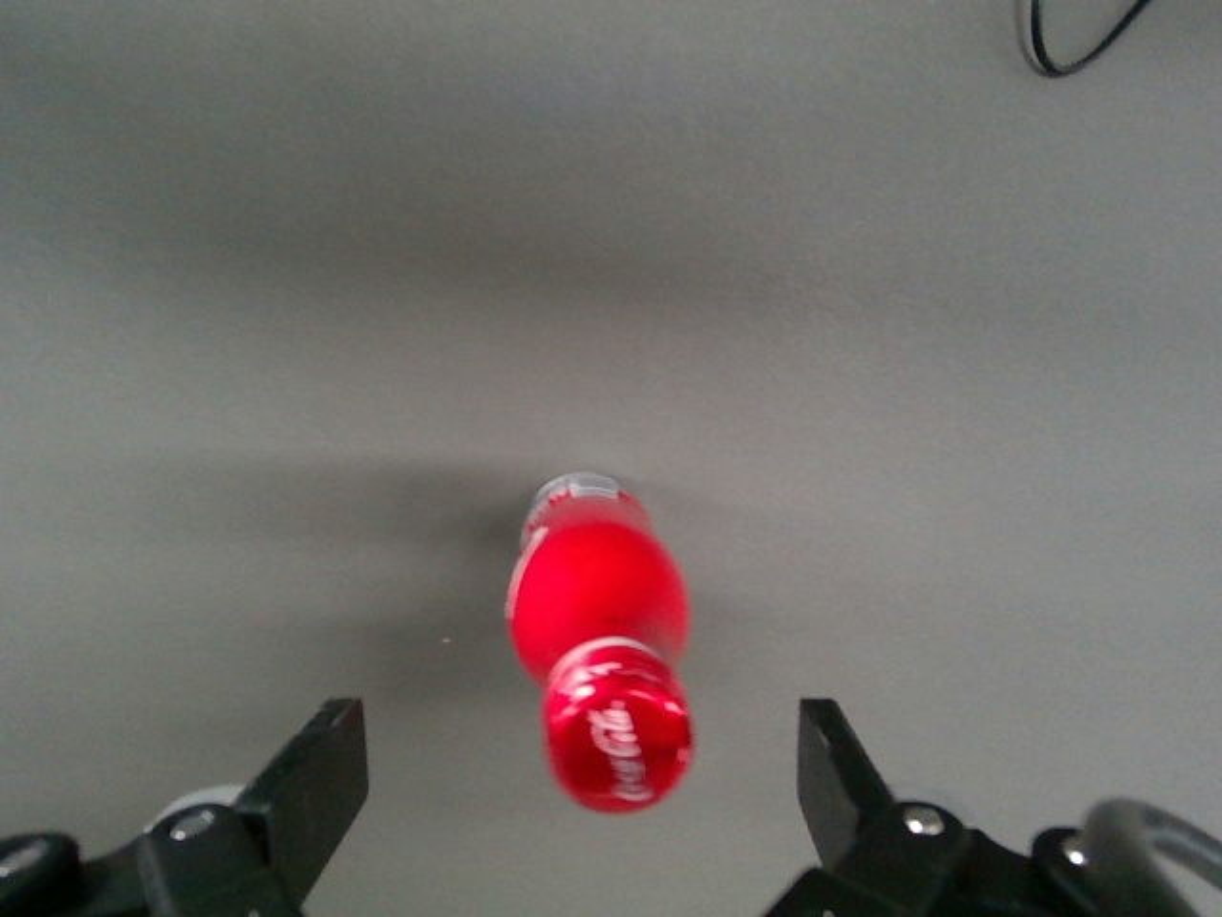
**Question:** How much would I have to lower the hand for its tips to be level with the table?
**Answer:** The drop is 15.7 centimeters.

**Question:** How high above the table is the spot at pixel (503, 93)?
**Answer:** Its height is 0.0 centimeters.

